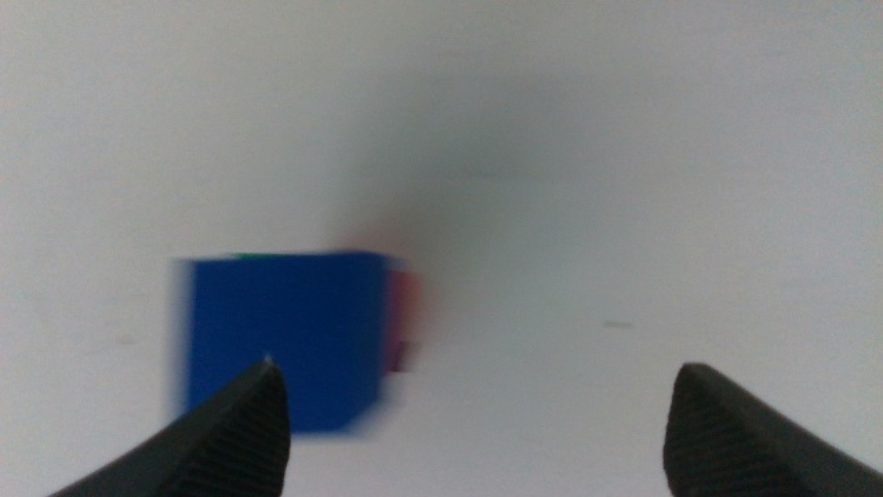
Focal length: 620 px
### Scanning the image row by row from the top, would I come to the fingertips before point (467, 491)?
Yes

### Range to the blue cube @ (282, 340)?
0.180 metres

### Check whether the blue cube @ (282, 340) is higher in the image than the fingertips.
Yes

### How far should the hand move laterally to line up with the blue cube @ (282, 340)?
Left by 0.053 metres

